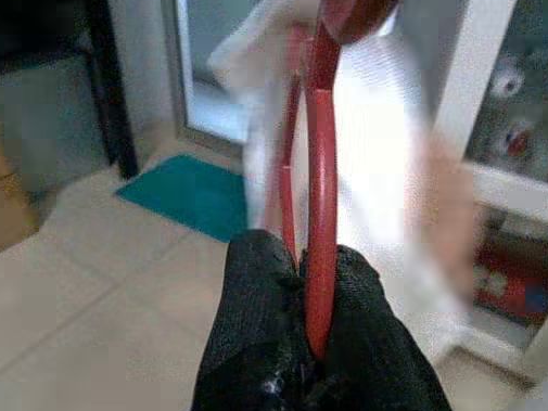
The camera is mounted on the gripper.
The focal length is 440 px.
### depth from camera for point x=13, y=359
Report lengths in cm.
I'd say 98.6 cm.

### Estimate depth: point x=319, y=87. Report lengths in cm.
It's about 7.5 cm away.

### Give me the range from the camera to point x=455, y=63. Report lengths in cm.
Depth: 67.7 cm.

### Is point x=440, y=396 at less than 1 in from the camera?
No

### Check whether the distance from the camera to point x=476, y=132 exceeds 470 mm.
Yes

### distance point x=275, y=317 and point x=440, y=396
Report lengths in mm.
Close to 26 mm.

